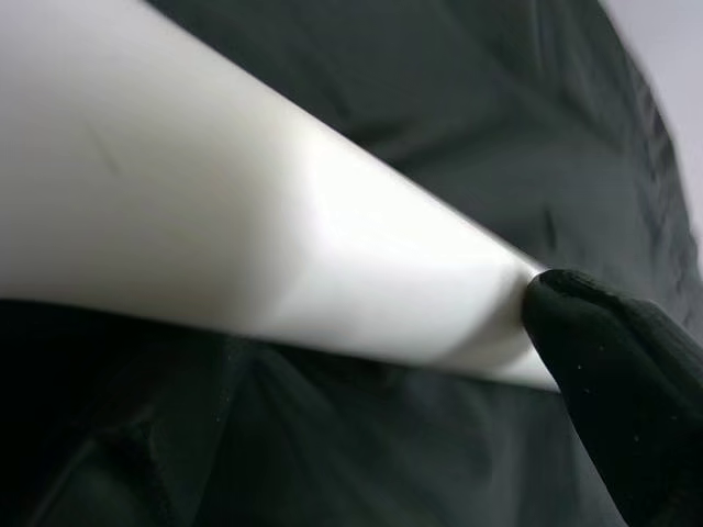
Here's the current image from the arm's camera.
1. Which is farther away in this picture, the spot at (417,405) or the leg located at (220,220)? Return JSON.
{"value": "spot at (417,405)"}
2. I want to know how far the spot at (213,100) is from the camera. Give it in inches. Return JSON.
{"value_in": 2.3}
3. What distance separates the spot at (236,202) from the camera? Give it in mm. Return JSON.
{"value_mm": 58}
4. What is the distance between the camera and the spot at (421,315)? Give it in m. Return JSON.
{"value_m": 0.081}
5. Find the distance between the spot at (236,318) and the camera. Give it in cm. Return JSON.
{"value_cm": 6.5}
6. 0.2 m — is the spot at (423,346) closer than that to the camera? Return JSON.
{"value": true}
